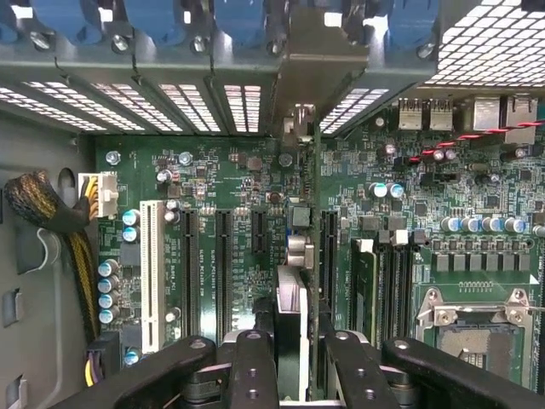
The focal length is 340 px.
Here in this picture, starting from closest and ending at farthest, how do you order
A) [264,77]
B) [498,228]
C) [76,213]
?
1. [264,77]
2. [76,213]
3. [498,228]

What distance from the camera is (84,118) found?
152mm

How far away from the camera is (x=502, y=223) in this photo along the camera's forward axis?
20.5cm

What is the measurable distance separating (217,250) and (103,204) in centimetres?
6.6

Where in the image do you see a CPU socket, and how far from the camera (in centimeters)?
(473, 332), 20.6 centimeters

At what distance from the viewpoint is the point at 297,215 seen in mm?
140

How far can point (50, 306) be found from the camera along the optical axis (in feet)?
0.535

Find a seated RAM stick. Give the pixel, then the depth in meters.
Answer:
(366, 290), 0.182 meters

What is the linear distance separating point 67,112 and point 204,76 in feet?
0.257

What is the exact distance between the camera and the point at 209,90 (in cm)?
11.0

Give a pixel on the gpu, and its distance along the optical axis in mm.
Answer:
(291, 299), 124 mm

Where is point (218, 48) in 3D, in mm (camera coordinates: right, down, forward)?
(-14, -42, 87)

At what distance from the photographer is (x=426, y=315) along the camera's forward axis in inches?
8.10

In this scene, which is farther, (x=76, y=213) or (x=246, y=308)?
(x=246, y=308)

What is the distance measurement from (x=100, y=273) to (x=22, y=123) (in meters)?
0.087

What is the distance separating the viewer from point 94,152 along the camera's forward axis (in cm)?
19.2

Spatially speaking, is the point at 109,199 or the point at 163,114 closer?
the point at 163,114

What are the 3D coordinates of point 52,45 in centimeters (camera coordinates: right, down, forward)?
(-5.6, -4.2, 8.5)

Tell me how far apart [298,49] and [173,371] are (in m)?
0.090

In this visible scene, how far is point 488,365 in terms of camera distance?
209 mm
